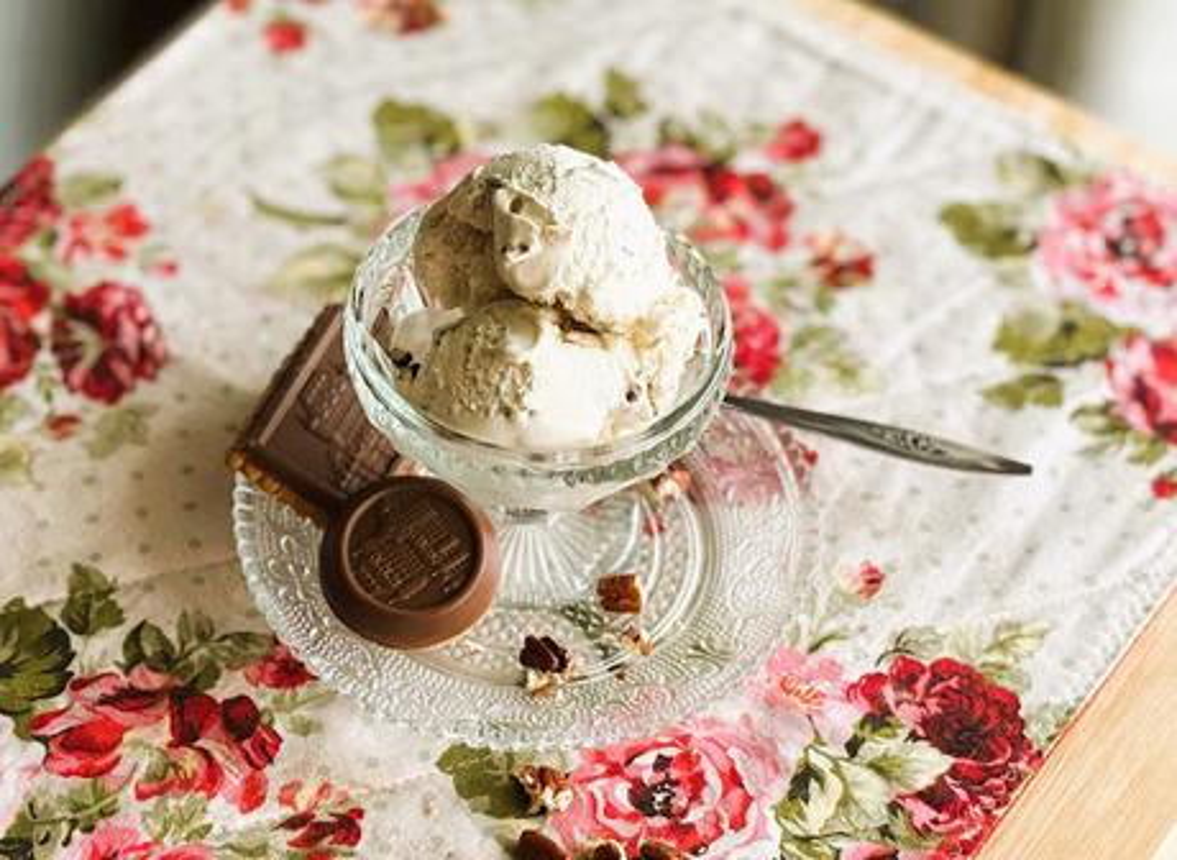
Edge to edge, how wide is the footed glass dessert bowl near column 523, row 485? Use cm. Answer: Close to 9.8 centimeters.
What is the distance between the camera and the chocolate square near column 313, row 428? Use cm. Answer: About 66.1 centimeters.
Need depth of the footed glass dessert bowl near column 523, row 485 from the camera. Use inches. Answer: Around 24.6 inches.
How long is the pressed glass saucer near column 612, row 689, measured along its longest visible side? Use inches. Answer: I'd say 5.3 inches.
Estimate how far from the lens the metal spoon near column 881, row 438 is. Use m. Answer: 0.693 meters or so.
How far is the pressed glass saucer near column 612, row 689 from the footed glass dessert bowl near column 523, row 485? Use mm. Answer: Around 60 millimeters, point to point.
